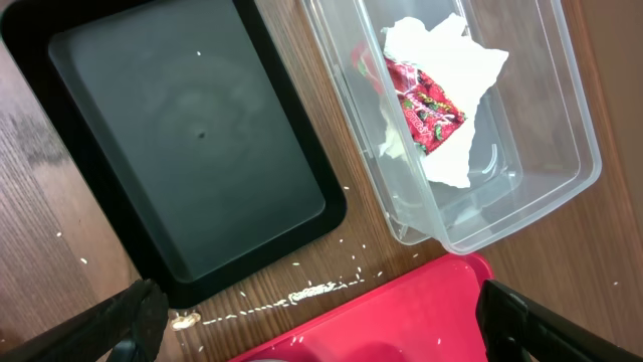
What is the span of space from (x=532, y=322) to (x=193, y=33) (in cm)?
33.4

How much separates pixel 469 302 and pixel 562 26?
0.307 metres

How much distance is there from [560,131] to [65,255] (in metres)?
0.484

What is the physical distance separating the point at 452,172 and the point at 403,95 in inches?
4.14

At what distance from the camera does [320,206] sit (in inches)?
13.54

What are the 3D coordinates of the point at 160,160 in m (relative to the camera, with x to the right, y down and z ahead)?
(-0.150, -0.020, 0.302)

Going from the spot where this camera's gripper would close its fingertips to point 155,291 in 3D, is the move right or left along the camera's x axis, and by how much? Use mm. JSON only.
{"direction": "left", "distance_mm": 46}

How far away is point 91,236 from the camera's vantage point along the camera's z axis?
29.1cm

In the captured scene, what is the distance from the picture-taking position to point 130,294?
0.080 m

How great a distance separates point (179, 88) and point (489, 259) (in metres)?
0.402

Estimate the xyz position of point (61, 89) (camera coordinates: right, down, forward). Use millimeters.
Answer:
(-224, -79, 277)

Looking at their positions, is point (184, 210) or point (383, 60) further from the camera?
point (184, 210)

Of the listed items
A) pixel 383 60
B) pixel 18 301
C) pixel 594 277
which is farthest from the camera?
pixel 594 277

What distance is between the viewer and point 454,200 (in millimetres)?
382

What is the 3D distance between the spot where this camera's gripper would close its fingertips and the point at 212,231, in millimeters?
245

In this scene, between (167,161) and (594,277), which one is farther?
(594,277)

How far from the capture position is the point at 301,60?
1.094ft

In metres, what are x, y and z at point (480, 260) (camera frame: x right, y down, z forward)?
(0.187, 0.093, 0.383)

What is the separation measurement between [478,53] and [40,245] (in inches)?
17.90

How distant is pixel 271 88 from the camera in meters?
0.326

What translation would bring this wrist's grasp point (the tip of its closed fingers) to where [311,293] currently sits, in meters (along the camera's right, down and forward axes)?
(-0.010, 0.084, 0.250)

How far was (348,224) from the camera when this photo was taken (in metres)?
0.353

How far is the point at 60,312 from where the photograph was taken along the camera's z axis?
0.287 meters

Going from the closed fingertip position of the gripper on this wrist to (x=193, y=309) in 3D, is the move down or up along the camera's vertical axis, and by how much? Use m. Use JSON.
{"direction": "down", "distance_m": 0.090}

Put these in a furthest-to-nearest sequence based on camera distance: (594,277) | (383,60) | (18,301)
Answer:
(594,277) > (18,301) > (383,60)

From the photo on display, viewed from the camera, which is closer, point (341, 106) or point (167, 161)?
point (167, 161)

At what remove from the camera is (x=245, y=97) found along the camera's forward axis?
320 millimetres
